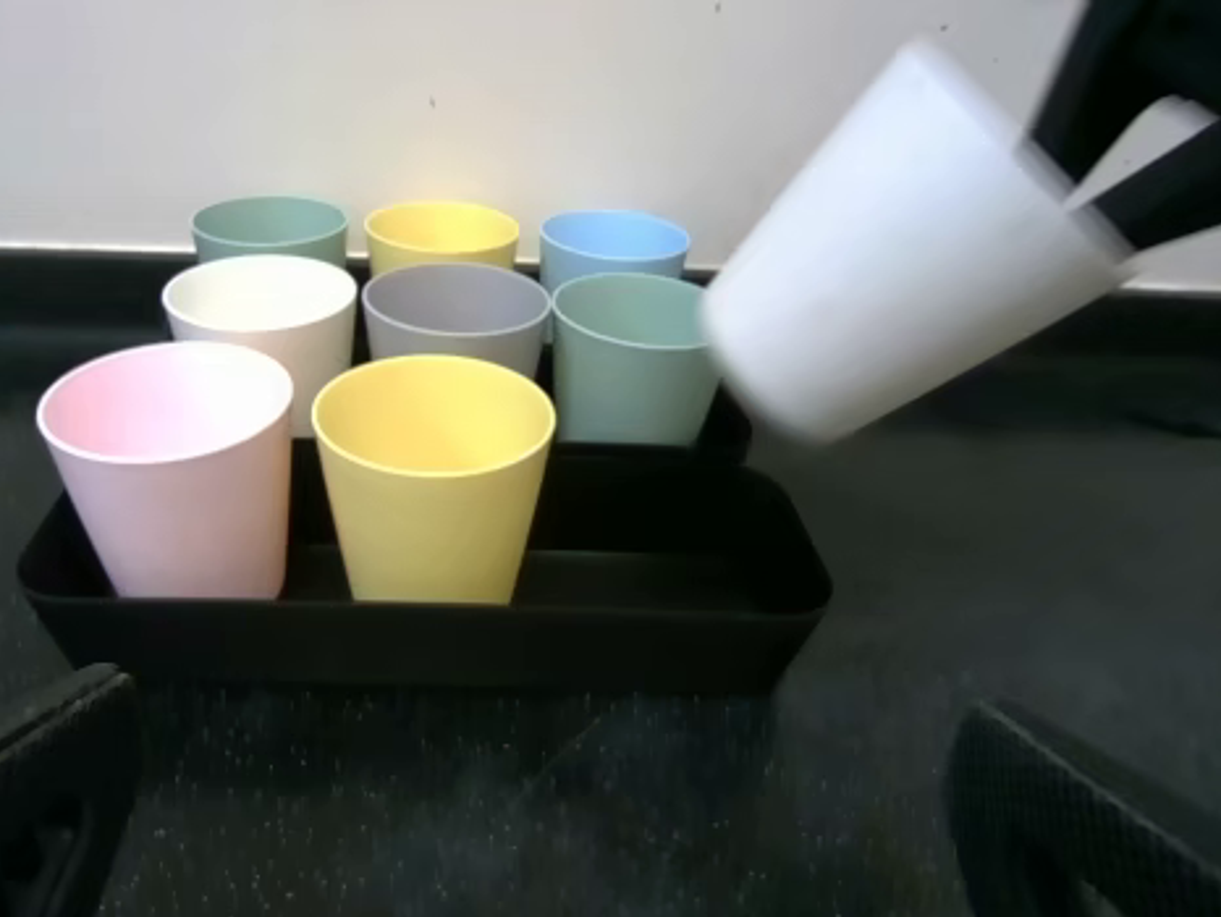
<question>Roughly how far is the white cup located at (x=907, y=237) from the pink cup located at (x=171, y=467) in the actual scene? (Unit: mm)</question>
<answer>195 mm</answer>
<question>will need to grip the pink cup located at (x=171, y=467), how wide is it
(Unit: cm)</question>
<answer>6.7 cm</answer>
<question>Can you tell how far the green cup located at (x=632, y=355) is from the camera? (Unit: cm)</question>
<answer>31.8 cm</answer>
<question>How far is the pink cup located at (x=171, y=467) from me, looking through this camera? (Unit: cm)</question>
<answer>23.9 cm</answer>
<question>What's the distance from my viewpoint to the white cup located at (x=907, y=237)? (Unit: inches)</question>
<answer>7.2 in</answer>
